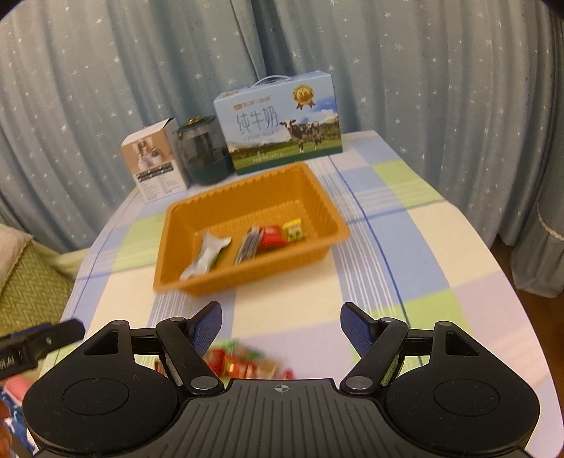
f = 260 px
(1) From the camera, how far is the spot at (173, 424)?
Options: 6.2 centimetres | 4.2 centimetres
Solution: 4.2 centimetres
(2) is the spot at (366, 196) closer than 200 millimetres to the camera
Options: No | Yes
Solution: No
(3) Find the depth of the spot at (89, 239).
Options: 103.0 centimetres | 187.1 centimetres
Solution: 103.0 centimetres
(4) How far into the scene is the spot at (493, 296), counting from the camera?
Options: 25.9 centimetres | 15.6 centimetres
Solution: 25.9 centimetres
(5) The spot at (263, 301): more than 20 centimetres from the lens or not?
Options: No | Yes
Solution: Yes
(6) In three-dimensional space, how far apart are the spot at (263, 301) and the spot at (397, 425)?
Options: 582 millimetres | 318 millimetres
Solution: 318 millimetres
